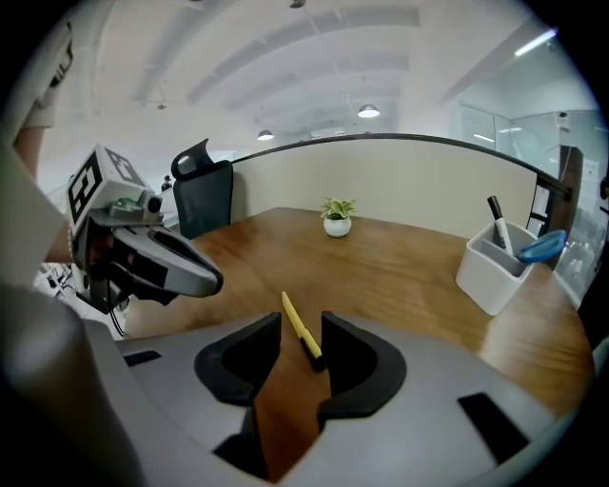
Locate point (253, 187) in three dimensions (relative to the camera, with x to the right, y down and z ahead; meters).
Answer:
(-0.256, -0.275, 0.692)

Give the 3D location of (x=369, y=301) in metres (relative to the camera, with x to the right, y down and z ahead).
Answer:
(0.080, 0.074, 0.157)

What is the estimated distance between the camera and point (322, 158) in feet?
1.652

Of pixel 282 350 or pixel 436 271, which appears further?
pixel 436 271

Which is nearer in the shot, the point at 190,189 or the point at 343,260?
the point at 343,260

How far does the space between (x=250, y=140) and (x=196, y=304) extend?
19.842 feet

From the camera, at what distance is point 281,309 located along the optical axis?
16.5 cm

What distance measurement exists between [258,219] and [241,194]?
0.323m

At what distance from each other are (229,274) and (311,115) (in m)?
5.597

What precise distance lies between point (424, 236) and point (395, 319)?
0.252 metres

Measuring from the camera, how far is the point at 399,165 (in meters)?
0.412

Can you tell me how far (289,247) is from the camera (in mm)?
305

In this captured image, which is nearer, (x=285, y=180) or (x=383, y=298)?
(x=383, y=298)

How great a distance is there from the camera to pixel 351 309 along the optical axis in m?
0.152

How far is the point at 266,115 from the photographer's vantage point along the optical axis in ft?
12.498

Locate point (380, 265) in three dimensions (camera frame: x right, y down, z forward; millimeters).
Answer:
(124, 40, 214)

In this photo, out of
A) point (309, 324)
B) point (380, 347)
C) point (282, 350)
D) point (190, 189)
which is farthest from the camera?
point (190, 189)

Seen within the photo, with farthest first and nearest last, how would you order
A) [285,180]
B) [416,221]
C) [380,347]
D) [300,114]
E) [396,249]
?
1. [300,114]
2. [285,180]
3. [416,221]
4. [396,249]
5. [380,347]

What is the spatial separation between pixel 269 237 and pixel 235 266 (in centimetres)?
13.1

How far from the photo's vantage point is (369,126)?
386.9cm

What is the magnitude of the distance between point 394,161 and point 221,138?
558.9 cm

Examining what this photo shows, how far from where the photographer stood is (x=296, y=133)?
15.512 feet

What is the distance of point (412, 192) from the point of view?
42.7cm
